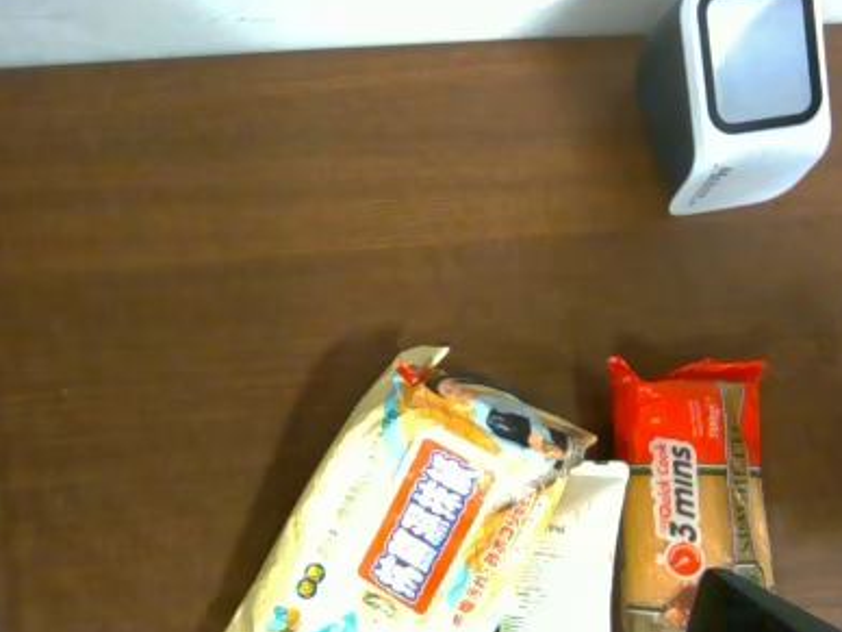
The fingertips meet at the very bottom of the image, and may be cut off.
Is the yellow snack bag at column 361, row 626 inside 0.6 m of the manipulator's finger tips? True or false?
True.

Right or left: which way to slide the gripper toward the white barcode scanner? Use a full sentence.
To bring the tool in line with the white barcode scanner, nudge it right.

How far in front of the tool tip does the white barcode scanner sit along the gripper's pointing direction, ignoring sideways offset? Use metres. Use a full sentence.
Projected onto the approach axis, the distance from the fingertips to the white barcode scanner comes to 0.375 m.

in the cam frame, jaws up or down toward the white barcode scanner
Use a full sentence.
For the jaws to point directly at the white barcode scanner, the camera frame direction is up.

